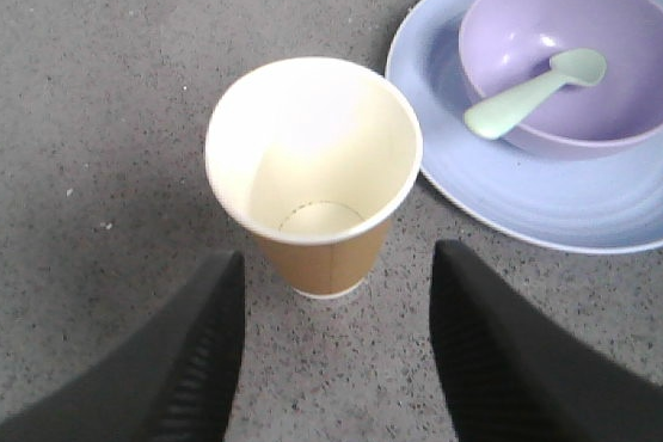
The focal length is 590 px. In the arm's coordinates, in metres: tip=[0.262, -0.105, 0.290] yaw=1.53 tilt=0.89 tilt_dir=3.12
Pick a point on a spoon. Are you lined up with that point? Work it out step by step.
Spoon: at (581, 66)
Where the gripper would land if lowered straight down: (332, 396)
Gap right in the picture ≈ 0.165 m
Gap up in the picture ≈ 0.201 m
Picture right, in the arm's axes = (cos(yaw), sin(yaw)) = (cos(1.53), sin(1.53)) = (0.041, 0.999)
Picture up, in the arm's axes = (-sin(yaw), cos(yaw)) = (-0.999, 0.041)
Move = gap right · picture right + gap up · picture up = 0.165 · (0.041, 0.999) + 0.201 · (-0.999, 0.041) = (-0.194, 0.173) m
Target = tip + move = (0.262, -0.105) + (-0.194, 0.173) = (0.068, 0.068) m
Distance to move = √((-0.194)² + 0.173²) = 0.260 m
Lined up (within 0.02 m)? 0.260 ≥ 0.02, so no
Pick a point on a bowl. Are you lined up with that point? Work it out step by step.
Bowl: at (538, 14)
Where the gripper would land if lowered straight down: (332, 396)
Gap right in the picture ≈ 0.138 m
Gap up in the picture ≈ 0.236 m
Picture right, in the arm's axes = (cos(yaw), sin(yaw)) = (cos(1.53), sin(1.53)) = (0.041, 0.999)
Picture up, in the arm's axes = (-sin(yaw), cos(yaw)) = (-0.999, 0.041)
Move = gap right · picture right + gap up · picture up = 0.138 · (0.041, 0.999) + 0.236 · (-0.999, 0.041) = (-0.230, 0.148) m
Target = tip + move = (0.262, -0.105) + (-0.230, 0.148) = (0.032, 0.043) m
Distance to move = √((-0.230)² + 0.148²) = 0.274 m
Lined up (within 0.02 m)? 0.274 ≥ 0.02, so no
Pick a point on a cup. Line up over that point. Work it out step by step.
Cup: at (315, 142)
Where the gripper would land if lowered straight down: (332, 396)
Gap right in the picture ≈ -0.009 m
Gap up in the picture ≈ 0.108 m
Picture right, in the arm's axes = (cos(yaw), sin(yaw)) = (cos(1.53), sin(1.53)) = (0.041, 0.999)
Picture up, in the arm's axes = (-sin(yaw), cos(yaw)) = (-0.999, 0.041)
Move = gap right · picture right + gap up · picture up = -0.009 · (0.041, 0.999) + 0.108 · (-0.999, 0.041) = (-0.108, -0.005) m
Target = tip + move = (0.262, -0.105) + (-0.108, -0.005) = (0.154, -0.110) m
Distance to move = √((-0.108)² + (-0.005)²) = 0.108 m
Lined up before moving (within 0.02 m)? 0.108 ≥ 0.02, so no
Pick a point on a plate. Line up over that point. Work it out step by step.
Plate: at (642, 197)
Where the gripper would land if lowered straight down: (332, 396)
Gap right in the picture ≈ 0.185 m
Gap up in the picture ≈ 0.109 m
Picture right, in the arm's axes = (cos(yaw), sin(yaw)) = (cos(1.53), sin(1.53)) = (0.041, 0.999)
Picture up, in the arm's axes = (-sin(yaw), cos(yaw)) = (-0.999, 0.041)
Move = gap right · picture right + gap up · picture up = 0.185 · (0.041, 0.999) + 0.109 · (-0.999, 0.041) = (-0.101, 0.189) m
Target = tip + move = (0.262, -0.105) + (-0.101, 0.189) = (0.161, 0.084) m
Distance to move = √((-0.101)² + 0.189²) = 0.214 m
Lined up before moving (within 0.02 m)? 0.214 ≥ 0.02, so no
